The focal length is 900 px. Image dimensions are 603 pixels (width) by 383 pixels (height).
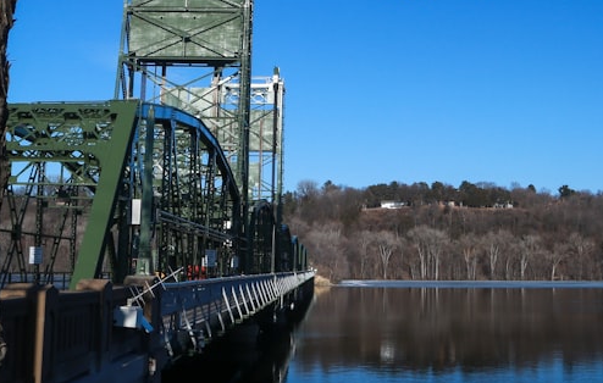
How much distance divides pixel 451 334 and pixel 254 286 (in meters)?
18.4

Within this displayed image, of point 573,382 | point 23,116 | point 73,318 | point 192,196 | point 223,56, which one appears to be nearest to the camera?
point 73,318

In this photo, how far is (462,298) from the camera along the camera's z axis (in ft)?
261

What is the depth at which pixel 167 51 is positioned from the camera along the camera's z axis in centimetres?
3819

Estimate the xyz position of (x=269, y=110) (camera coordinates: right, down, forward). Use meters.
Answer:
(-2.08, -5.27, 57.83)

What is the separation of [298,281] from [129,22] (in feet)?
72.4

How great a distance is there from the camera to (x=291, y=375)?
2981 centimetres

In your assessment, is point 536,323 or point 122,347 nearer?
point 122,347

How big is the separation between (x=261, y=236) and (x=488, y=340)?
1686cm

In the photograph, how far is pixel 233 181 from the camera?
35259 mm

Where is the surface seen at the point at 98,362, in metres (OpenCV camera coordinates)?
(-2.22, 1.87, 10.10)

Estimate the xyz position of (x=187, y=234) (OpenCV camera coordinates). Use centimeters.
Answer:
(-372, 140, 2975)

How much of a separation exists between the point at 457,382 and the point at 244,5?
18.2 m

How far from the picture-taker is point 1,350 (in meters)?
3.69

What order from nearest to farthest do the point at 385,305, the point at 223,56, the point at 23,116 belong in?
the point at 23,116 → the point at 223,56 → the point at 385,305

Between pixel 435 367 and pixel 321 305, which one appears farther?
pixel 321 305

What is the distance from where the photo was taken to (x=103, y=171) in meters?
17.7

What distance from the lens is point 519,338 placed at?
130 feet

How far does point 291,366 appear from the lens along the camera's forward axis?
3205 cm

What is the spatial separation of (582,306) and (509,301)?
8.92 metres

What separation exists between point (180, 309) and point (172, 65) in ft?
83.7

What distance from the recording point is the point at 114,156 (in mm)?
18003

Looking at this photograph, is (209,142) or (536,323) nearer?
(209,142)
